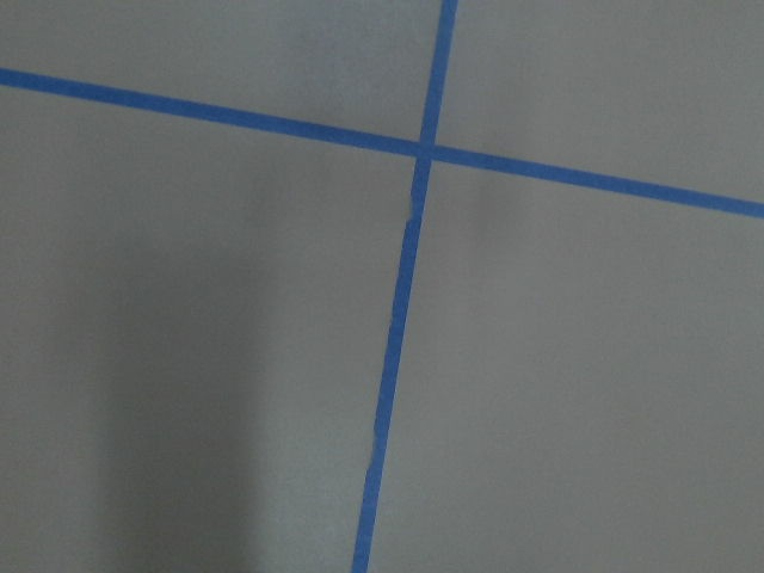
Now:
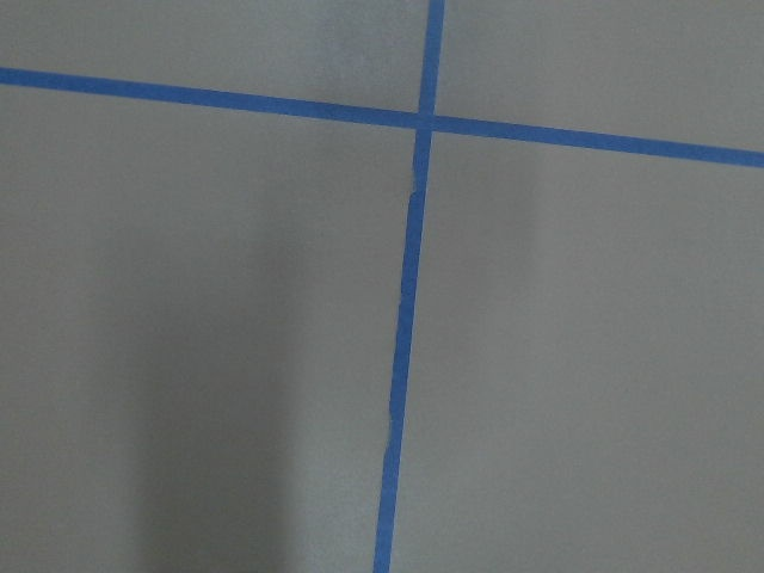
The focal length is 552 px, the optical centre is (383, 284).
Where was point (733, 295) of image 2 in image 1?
[707, 334]
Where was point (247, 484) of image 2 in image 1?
[233, 493]
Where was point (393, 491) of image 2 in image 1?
[373, 506]
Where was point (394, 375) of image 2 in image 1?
[381, 395]
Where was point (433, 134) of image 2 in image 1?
[433, 163]
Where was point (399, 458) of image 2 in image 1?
[381, 475]
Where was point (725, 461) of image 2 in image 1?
[688, 490]
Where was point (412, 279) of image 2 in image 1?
[404, 303]
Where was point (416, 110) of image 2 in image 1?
[417, 139]
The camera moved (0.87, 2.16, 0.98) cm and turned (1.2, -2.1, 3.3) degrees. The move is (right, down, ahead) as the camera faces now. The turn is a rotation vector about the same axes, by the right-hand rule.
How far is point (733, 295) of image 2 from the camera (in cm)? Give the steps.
Match in image 1: (707, 334)
Lens distortion: small
Corrected for the turn = (707, 334) rotated by (-1.2, 2.1, -3.3) degrees = (738, 327)
Parallax in y = 327 − 295 = 32 px
Pixels from centre = 327 − 284 = 43 px
Depth = (focal length × move down − pixels from centre × move ahead) / parallax = (552 × 2.16 − 43 × 0.98) / 32 = (1192.32 − 42.14) / 32 = 1150.18 / 32 = 35.9 cm
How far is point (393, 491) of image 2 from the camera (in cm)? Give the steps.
Match in image 1: (373, 506)
Lens distortion: small
Corrected for the turn = (373, 506) rotated by (-1.2, 2.1, -3.3) degrees = (406, 519)
Parallax in y = 519 − 491 = 28 px
Pixels from centre = 519 − 284 = 235 px
Depth = (focal length × move down − pixels from centre × move ahead) / parallax = (552 × 2.16 − 235 × 0.98) / 28 = (1192.32 − 230.3) / 28 = 962.02 / 28 = 34.4 cm
